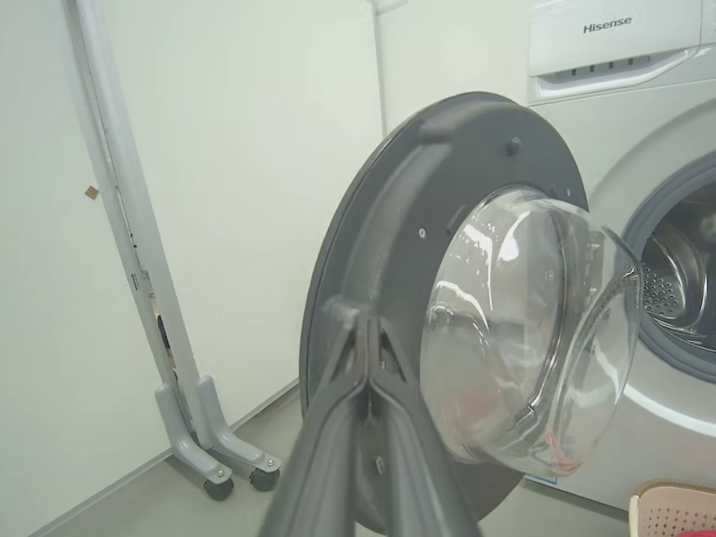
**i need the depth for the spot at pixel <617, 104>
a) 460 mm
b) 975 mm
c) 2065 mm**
a

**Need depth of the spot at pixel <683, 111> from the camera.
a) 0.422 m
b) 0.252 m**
a

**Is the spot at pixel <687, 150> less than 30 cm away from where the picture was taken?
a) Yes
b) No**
b

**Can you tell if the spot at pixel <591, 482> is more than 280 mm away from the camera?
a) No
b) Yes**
b

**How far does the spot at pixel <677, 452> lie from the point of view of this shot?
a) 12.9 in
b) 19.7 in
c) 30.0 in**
b

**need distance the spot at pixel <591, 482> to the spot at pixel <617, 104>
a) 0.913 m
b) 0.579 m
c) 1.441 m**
b

